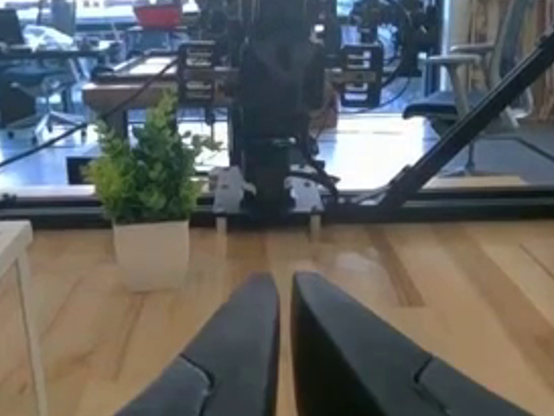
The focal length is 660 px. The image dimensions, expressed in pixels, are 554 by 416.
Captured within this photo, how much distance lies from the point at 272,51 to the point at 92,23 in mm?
3565

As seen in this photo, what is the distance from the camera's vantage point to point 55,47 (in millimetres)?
3844

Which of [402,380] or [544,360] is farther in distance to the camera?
[544,360]

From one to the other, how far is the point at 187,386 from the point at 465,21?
153.66 inches

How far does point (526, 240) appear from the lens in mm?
726

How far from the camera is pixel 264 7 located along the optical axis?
58.9cm

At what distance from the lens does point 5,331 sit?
52.8cm

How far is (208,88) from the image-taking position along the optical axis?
0.59 meters

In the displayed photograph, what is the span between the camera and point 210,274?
637 mm

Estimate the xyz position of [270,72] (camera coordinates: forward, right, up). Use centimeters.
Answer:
(58.3, -0.6, 12.1)

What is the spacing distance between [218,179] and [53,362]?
370 mm

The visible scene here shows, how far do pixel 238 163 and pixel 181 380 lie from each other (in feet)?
2.34

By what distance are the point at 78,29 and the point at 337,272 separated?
3628 mm

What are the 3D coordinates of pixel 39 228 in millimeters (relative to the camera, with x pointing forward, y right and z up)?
(764, -283, -24)

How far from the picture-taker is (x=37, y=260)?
0.67 m

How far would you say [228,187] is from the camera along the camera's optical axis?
31.44 inches

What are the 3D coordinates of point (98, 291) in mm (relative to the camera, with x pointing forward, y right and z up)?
(601, -166, -77)

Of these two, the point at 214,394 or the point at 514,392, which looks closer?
the point at 214,394

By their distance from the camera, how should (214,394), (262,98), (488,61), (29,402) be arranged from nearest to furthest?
(214,394)
(29,402)
(262,98)
(488,61)

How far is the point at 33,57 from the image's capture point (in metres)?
3.84

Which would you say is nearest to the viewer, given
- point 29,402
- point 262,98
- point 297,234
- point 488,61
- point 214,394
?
point 214,394

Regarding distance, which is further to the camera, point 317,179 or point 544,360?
point 317,179

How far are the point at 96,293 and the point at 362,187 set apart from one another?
1.227 ft
